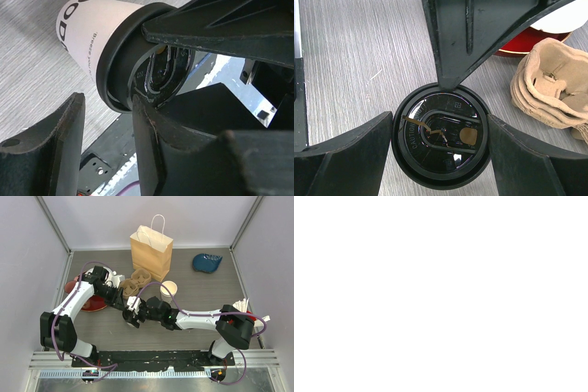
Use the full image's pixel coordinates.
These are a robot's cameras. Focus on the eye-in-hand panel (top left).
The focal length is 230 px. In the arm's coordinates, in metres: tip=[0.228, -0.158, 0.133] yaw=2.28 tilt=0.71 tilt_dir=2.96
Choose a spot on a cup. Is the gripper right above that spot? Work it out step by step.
Cup: pixel (92, 35)
Spot straight below the gripper: (102, 93)
Gap right in the picture: about 0.008 m (as if seen from straight overhead; perspective puts the point's pixel left of the landing spot)
Gap up in the picture: about 0.031 m
Picture right, in the arm's axes = (cos(yaw), sin(yaw)) = (cos(2.28), sin(2.28)) = (-0.651, 0.759)
Picture up, in the arm's axes = (-sin(yaw), cos(yaw)) = (-0.759, -0.651)
Move = gap right * picture right + gap up * picture up = 0.008 * (-0.651, 0.759) + 0.031 * (-0.759, -0.651) = (-0.029, -0.014) m
Goal = tip + move = (0.228, -0.158) + (-0.029, -0.014) = (0.199, -0.172) m
Distance to move = sqrt((-0.029)^2 + (-0.014)^2) = 0.032 m
Lined up (within 0.02 m)? 0.032 >= 0.02, so no
